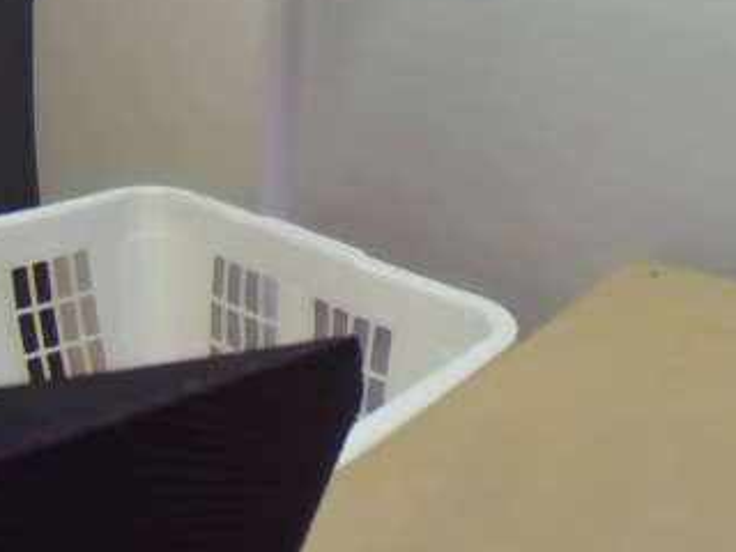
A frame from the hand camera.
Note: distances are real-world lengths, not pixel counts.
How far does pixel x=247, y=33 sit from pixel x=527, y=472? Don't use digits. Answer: Six hundred twenty millimetres.
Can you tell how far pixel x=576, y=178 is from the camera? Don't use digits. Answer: Six hundred fifty-four millimetres.
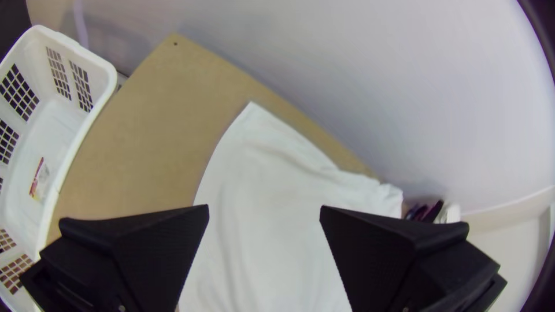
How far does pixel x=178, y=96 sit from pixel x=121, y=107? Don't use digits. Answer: Ninety-nine millimetres.
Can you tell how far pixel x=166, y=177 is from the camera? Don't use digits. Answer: Two hundred sixty-three millimetres.
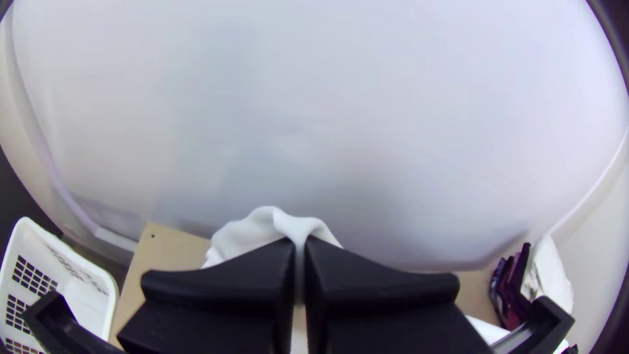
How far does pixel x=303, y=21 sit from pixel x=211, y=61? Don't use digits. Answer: One hundred two millimetres.
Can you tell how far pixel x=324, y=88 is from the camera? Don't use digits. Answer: Two hundred twenty-five millimetres.
